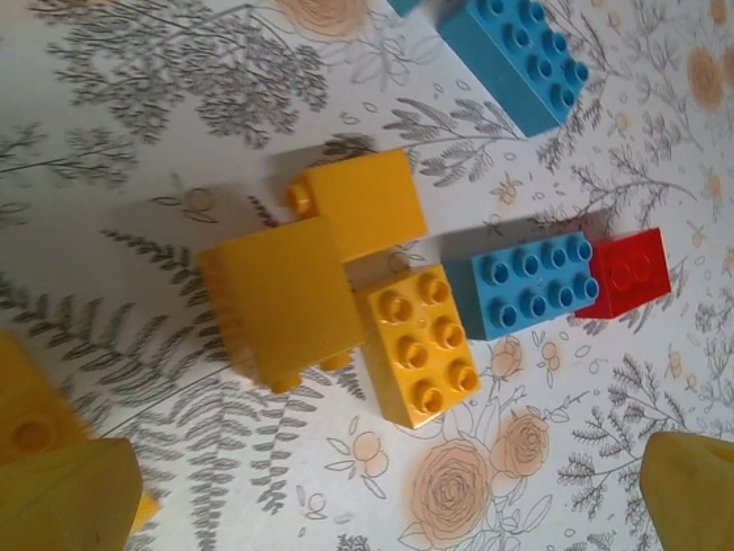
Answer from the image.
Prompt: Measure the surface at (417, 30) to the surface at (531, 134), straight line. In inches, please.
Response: 2.7 in.

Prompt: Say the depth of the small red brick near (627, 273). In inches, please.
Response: 8.8 in.

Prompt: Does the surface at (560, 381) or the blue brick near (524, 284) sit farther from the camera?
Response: The surface at (560, 381).

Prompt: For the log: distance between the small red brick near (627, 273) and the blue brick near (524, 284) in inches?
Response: 2.4 in.

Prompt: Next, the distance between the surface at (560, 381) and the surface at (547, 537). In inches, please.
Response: 2.7 in.

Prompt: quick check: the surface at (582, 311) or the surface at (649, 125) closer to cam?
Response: The surface at (582, 311).

